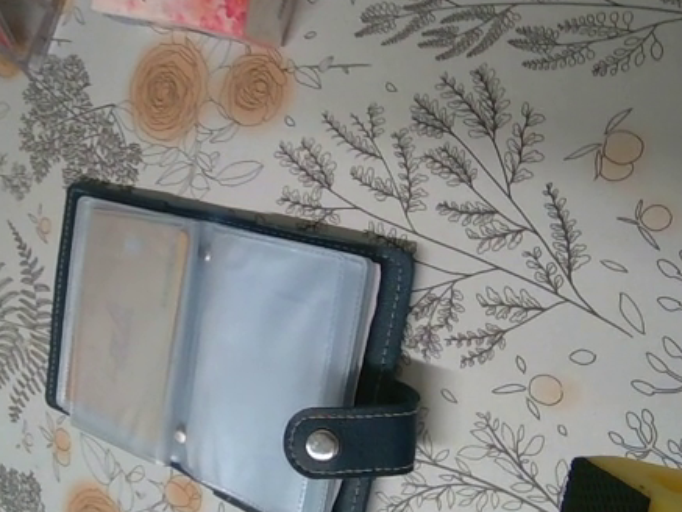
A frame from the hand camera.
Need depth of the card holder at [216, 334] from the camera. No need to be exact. 22 cm
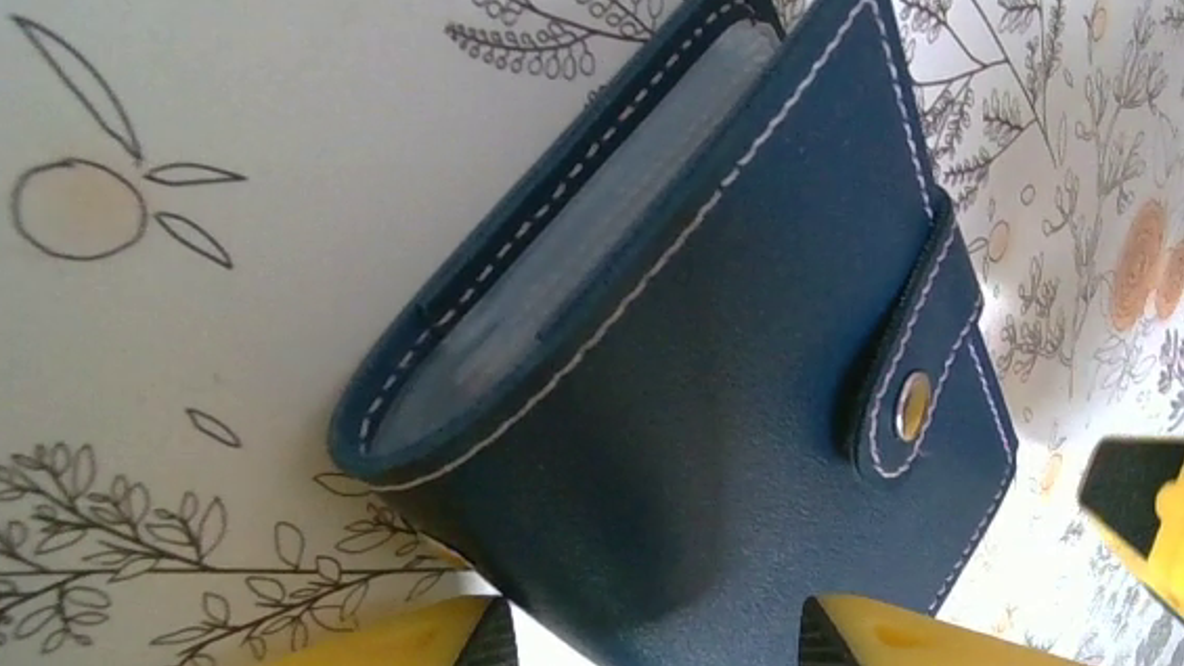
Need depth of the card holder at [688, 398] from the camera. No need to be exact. 9 cm
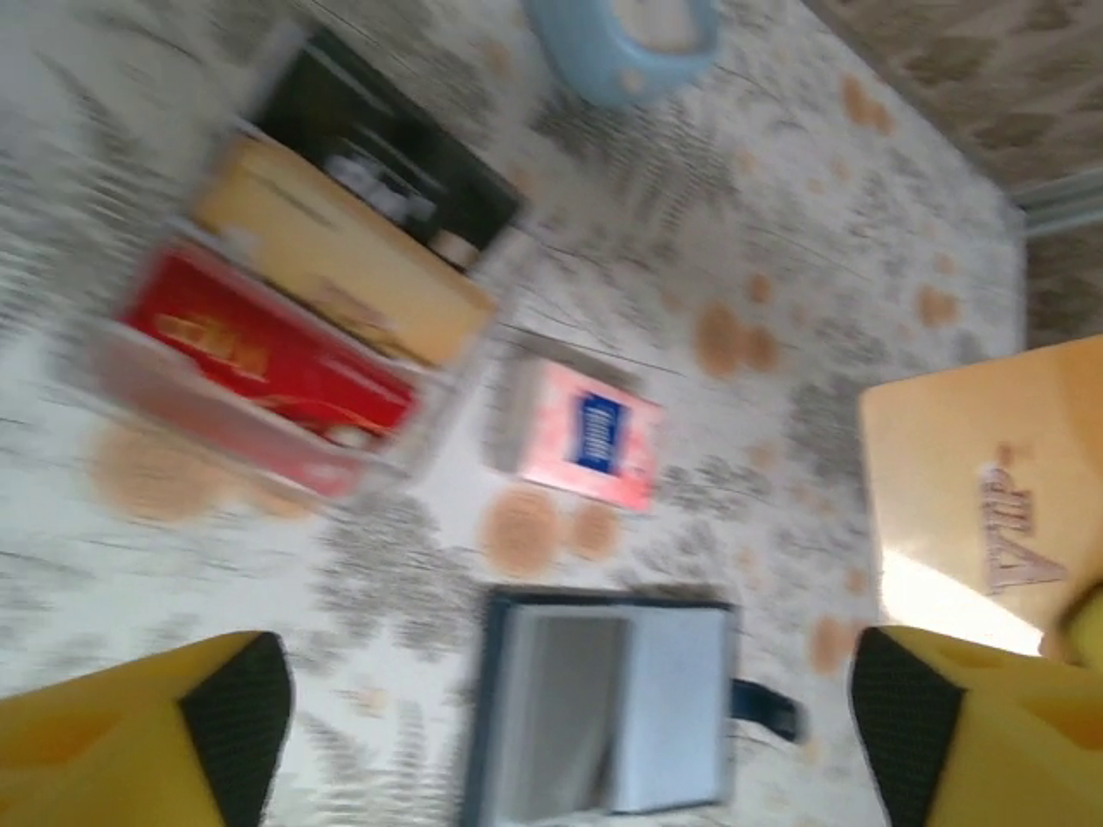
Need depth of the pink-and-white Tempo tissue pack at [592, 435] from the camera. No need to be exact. 30 cm
